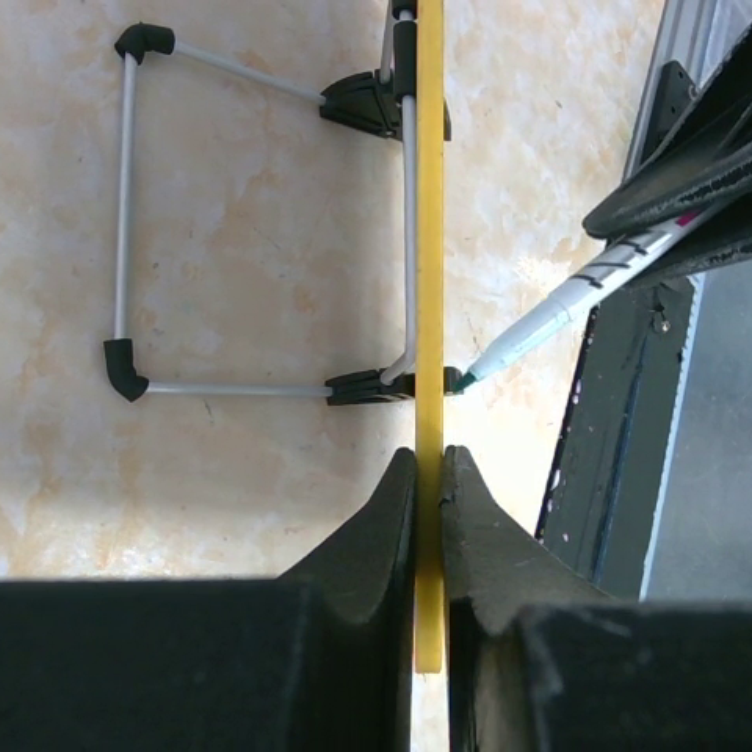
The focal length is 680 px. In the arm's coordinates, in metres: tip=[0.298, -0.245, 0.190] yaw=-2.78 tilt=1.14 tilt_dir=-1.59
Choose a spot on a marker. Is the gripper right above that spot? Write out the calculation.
Marker: at (622, 262)
Going straight down, the gripper lands at: (172, 467)
Gap right in the image ~ 0.051 m
Gap up in the image ~ 0.051 m
Image right, in the arm's axes = (cos(yaw), sin(yaw)) = (cos(-2.78), sin(-2.78)) = (-0.935, -0.354)
Image up, in the arm's axes = (-sin(yaw), cos(yaw)) = (0.354, -0.935)
Move = gap right * image right + gap up * image up = 0.051 * (-0.935, -0.354) + 0.051 * (0.354, -0.935) = (-0.030, -0.066) m
Goal = tip + move = (0.298, -0.245) + (-0.030, -0.066) = (0.268, -0.311) m
Length of the move = sqrt((-0.030)**2 + (-0.066)**2) = 0.072 m
Lined up (within 0.02 m)? 0.072 >= 0.02, so no
